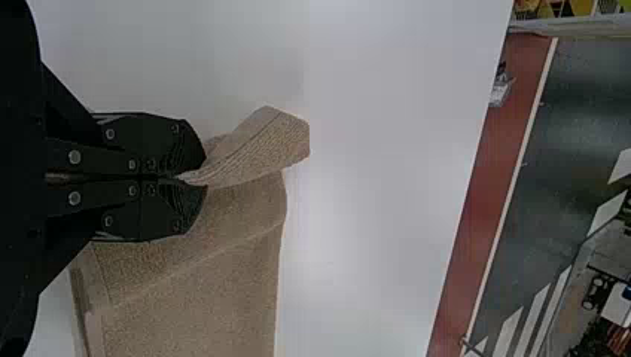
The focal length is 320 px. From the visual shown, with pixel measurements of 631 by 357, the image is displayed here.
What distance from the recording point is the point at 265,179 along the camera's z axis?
0.951 ft

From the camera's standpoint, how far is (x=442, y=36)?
37.6 cm

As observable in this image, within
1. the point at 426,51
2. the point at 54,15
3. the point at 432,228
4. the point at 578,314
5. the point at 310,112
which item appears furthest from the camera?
the point at 578,314

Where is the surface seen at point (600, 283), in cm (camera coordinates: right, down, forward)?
(527.5, 197.2, 591.3)

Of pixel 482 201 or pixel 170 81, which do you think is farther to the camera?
pixel 482 201

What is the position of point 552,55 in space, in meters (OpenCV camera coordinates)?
(1.860, -0.953, 2.501)

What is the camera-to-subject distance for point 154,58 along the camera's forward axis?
0.213 m

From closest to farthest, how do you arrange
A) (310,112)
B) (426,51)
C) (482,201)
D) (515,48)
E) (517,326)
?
(310,112)
(426,51)
(515,48)
(482,201)
(517,326)

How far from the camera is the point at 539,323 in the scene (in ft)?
15.629

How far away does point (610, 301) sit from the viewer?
5.814 meters

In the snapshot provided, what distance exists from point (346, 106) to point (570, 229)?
17.543 feet

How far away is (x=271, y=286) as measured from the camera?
1.046 ft

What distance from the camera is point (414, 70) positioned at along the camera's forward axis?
364mm

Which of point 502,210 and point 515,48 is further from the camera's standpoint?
point 502,210

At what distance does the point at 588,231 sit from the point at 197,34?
653.0 centimetres

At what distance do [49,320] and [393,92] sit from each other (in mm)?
361

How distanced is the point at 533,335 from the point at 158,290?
6.094 m

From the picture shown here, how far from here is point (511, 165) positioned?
265.3 cm

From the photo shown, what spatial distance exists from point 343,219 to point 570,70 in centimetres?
342.5

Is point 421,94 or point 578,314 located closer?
point 421,94

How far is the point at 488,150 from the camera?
237.3 cm

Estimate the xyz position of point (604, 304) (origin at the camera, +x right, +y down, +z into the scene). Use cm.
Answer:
(534.3, 235.2, 590.4)

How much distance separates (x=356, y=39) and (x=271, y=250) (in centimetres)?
21.7
